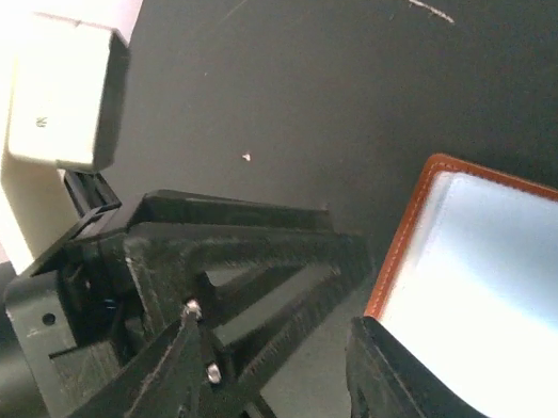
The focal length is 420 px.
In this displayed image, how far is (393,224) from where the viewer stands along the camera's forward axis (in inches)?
7.51

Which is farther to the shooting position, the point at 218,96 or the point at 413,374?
the point at 218,96

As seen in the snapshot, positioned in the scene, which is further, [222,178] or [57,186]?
[222,178]

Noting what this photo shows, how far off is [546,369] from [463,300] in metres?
0.034

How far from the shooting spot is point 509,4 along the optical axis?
0.537ft

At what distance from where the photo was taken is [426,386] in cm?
6.3

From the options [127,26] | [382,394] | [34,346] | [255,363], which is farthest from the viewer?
[127,26]

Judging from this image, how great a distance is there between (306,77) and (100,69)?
0.144 meters

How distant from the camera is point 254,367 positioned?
0.428 ft

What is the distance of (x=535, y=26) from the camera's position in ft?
0.514

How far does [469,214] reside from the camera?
0.167 m

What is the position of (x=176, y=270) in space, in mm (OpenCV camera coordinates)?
(-29, 17, 116)

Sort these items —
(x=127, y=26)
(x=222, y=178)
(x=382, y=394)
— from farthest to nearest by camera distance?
(x=127, y=26) > (x=222, y=178) > (x=382, y=394)

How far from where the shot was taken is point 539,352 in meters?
0.147

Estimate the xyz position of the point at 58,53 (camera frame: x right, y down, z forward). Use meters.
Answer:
(-0.062, -0.044, 0.113)

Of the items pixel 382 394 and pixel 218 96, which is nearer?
pixel 382 394

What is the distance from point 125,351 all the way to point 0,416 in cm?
5.3

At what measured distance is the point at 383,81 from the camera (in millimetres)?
201

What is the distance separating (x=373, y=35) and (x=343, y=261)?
12.6cm

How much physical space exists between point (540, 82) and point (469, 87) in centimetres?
2.5

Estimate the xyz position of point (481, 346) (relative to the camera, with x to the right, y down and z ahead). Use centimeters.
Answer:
(7.6, 5.1, 16.0)

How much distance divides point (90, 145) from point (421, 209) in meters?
0.133

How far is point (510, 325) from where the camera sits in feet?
0.505
